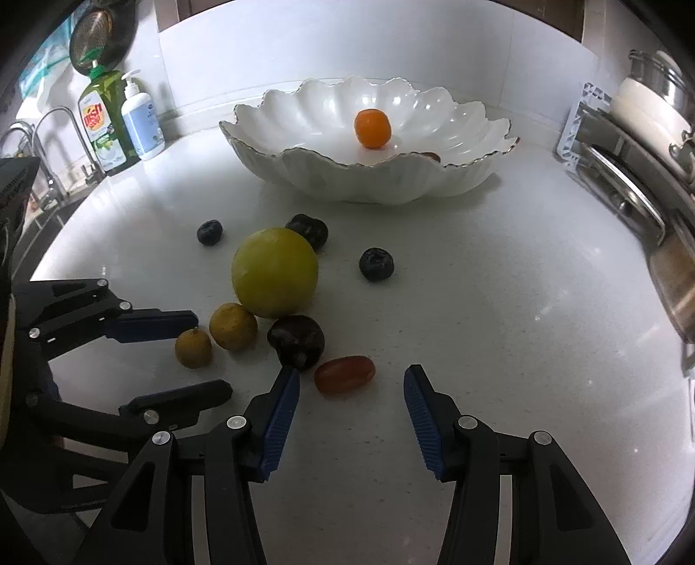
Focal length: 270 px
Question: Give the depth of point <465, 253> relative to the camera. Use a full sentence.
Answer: The depth of point <465, 253> is 182 mm.

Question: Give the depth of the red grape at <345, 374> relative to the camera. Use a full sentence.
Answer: The depth of the red grape at <345, 374> is 122 mm.

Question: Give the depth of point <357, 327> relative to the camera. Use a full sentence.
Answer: The depth of point <357, 327> is 150 mm.

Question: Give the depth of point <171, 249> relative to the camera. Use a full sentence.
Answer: The depth of point <171, 249> is 192 mm.

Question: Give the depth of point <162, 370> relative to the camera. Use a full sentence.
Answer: The depth of point <162, 370> is 133 mm.

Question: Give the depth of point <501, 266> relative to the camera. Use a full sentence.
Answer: The depth of point <501, 266> is 175 mm.

